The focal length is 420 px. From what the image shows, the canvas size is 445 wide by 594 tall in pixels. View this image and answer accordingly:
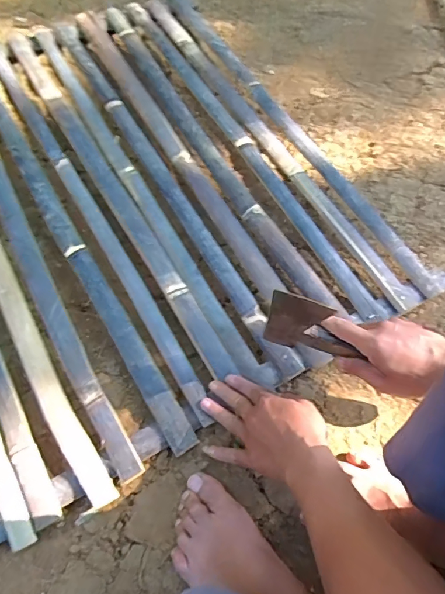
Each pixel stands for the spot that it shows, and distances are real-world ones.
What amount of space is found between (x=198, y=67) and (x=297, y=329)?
0.672 m

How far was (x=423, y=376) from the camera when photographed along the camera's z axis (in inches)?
17.50

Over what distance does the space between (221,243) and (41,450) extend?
0.394 meters

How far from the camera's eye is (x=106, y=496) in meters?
0.507

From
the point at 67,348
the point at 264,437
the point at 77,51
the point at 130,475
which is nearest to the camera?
the point at 264,437

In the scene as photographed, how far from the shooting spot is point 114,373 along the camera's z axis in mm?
590

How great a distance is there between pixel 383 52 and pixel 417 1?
8.83 inches

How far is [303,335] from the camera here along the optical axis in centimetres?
49.4

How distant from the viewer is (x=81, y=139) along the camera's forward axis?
0.768m

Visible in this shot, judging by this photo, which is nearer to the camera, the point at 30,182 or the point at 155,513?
the point at 155,513

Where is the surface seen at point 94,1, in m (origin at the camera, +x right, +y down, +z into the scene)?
(-0.326, -0.752, 1.072)

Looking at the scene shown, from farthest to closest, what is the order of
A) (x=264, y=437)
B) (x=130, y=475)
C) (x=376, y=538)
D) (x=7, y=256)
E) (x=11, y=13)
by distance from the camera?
1. (x=11, y=13)
2. (x=7, y=256)
3. (x=130, y=475)
4. (x=264, y=437)
5. (x=376, y=538)

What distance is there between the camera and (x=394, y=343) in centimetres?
45.6

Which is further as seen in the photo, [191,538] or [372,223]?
[372,223]

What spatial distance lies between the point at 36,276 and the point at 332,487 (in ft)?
1.659

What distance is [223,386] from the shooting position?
0.551 meters

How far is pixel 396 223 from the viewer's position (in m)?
0.719

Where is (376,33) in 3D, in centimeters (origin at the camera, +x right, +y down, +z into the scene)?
(35.8, -61.3, 97.8)

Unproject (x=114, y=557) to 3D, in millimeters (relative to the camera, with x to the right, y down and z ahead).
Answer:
(-127, 306, 495)

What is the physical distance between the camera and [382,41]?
96.4cm

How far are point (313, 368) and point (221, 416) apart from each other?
0.151 meters

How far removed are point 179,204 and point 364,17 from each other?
73.2cm

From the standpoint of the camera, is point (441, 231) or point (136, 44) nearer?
point (441, 231)
